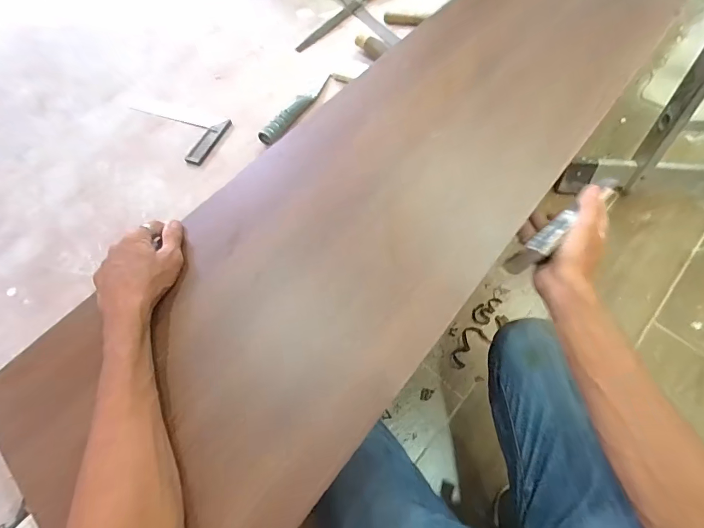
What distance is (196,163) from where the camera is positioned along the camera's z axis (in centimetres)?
57.5

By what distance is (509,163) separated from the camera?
0.45m

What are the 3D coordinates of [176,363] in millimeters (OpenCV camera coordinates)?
(-174, 98, 356)

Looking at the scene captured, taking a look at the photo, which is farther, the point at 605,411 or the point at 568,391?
the point at 568,391

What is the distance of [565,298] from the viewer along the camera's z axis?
0.37m

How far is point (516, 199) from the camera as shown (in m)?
0.43

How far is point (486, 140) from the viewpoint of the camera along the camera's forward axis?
46.6cm

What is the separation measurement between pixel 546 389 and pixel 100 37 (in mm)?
1018

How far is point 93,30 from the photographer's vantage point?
2.460 ft

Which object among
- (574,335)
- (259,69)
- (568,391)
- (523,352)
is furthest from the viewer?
(259,69)

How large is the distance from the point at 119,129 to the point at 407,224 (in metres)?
0.54

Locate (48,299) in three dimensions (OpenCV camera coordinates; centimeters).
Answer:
(-42.9, 5.1, 51.0)

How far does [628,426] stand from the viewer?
0.32 m

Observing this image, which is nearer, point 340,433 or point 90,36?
point 340,433

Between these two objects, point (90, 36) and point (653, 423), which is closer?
point (653, 423)

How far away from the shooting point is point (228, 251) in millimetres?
416

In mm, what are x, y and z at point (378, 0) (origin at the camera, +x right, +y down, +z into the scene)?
(57, -562, 769)

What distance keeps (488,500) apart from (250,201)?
2.173 feet

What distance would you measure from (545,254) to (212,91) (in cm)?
59.8

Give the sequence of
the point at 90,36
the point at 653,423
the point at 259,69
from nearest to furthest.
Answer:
the point at 653,423 < the point at 259,69 < the point at 90,36

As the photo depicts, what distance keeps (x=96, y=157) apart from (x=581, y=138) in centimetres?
72.3

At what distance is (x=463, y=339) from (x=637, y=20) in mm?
601

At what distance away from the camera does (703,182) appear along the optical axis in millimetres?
895
